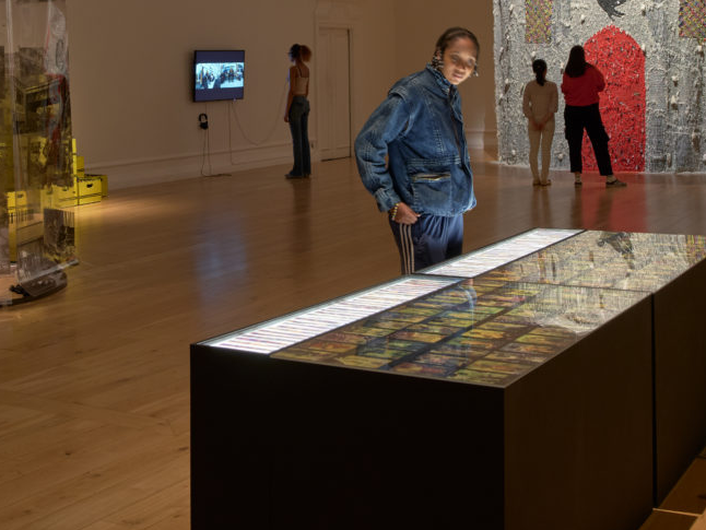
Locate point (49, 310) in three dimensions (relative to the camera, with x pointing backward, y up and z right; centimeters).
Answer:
(-772, -30, -200)

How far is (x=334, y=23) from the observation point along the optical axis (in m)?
19.6

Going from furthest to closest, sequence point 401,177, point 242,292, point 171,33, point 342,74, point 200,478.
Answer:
point 342,74
point 171,33
point 242,292
point 401,177
point 200,478

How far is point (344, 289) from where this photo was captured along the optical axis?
8.23m

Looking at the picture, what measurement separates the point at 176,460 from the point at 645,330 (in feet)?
6.44

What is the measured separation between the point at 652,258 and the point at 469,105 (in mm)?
16778

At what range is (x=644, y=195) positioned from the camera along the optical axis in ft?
44.0

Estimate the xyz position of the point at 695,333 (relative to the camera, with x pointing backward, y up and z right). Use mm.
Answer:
(-4732, -269, 1357)

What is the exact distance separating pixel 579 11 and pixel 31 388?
465 inches

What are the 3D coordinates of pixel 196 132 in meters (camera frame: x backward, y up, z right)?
(-16.23, 1.84, -2.18)

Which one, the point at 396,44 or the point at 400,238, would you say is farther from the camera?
the point at 396,44

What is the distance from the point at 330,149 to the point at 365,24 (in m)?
2.55

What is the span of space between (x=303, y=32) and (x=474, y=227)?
8577mm

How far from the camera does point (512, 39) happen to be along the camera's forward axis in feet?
53.9

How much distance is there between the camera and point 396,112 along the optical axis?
524cm

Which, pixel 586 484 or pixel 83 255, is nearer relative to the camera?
pixel 586 484

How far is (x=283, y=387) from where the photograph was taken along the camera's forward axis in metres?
3.26

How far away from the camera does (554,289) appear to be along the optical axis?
13.8ft

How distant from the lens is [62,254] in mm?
8606

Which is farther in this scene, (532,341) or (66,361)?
(66,361)

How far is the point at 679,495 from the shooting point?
4.43 metres

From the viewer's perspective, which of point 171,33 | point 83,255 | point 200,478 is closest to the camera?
point 200,478

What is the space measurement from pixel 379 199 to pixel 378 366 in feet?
7.45
